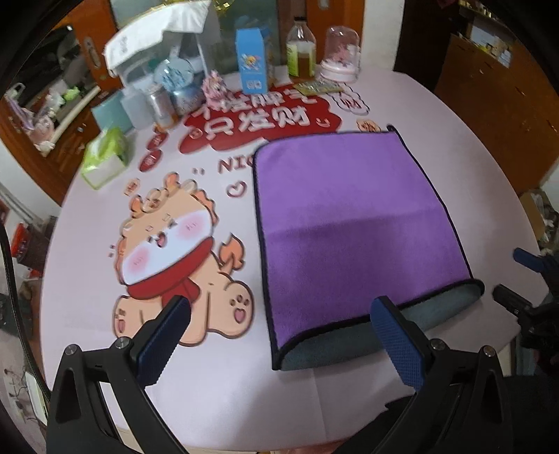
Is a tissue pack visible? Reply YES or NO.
YES.
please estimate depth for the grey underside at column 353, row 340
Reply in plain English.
Estimated at 7.5 inches.
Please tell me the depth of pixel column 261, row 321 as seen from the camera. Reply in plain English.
I'd estimate 8.7 inches.
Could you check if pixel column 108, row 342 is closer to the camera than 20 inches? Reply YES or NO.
YES.
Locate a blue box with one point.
column 252, row 61
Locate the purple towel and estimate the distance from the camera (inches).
column 353, row 222, 10.3 inches
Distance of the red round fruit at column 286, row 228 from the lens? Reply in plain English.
There isn't a red round fruit in this view.
